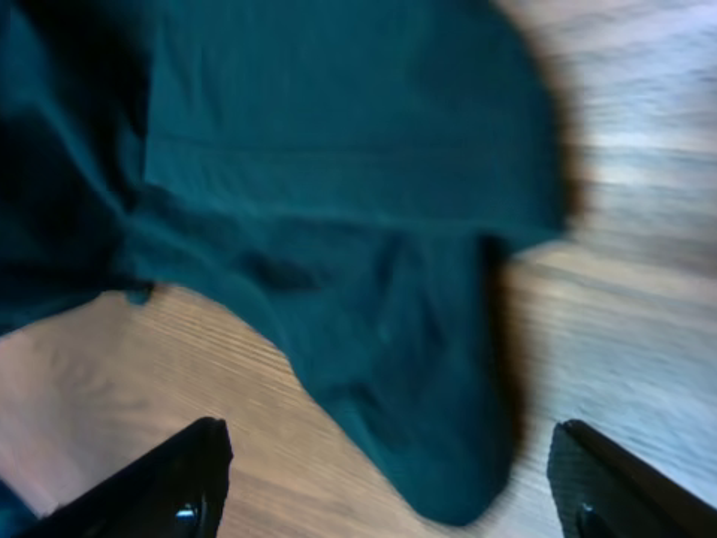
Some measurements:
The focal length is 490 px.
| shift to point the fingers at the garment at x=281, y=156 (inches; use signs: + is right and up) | (-1.6, 1.3) |
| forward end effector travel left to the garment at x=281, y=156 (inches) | 4.5 |
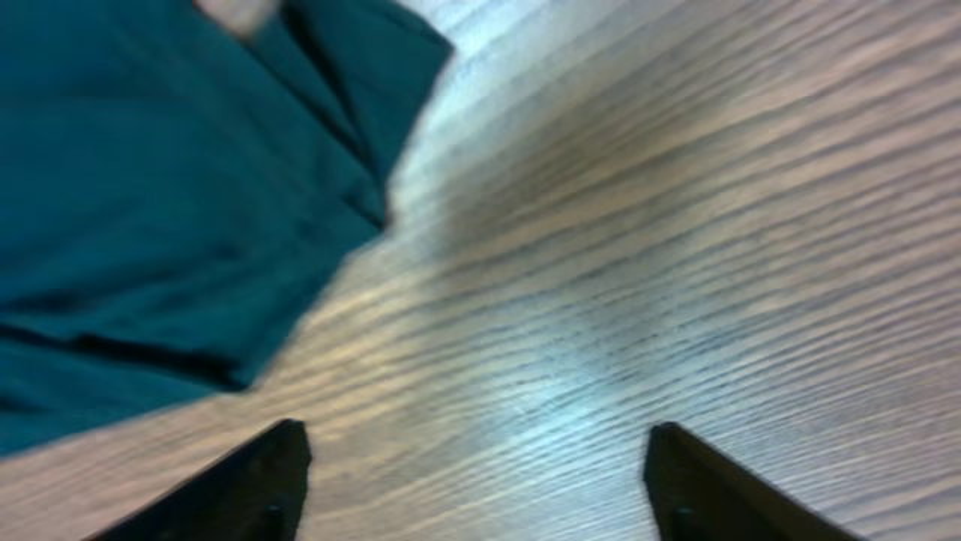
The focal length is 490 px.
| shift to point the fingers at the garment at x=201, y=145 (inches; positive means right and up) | (-3.8, 1.6) |
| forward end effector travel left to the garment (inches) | 4.0 |
